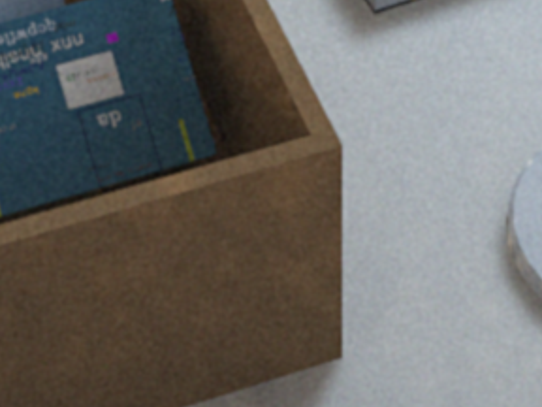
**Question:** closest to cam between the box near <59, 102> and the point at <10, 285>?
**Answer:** The point at <10, 285>

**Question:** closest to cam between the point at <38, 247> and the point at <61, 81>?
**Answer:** The point at <38, 247>

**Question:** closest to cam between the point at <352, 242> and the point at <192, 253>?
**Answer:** The point at <192, 253>

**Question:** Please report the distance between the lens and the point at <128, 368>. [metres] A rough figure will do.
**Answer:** 0.82 m

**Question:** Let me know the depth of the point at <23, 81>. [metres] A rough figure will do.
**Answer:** 0.88 m

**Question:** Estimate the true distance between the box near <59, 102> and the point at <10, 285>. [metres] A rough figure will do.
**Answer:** 0.17 m

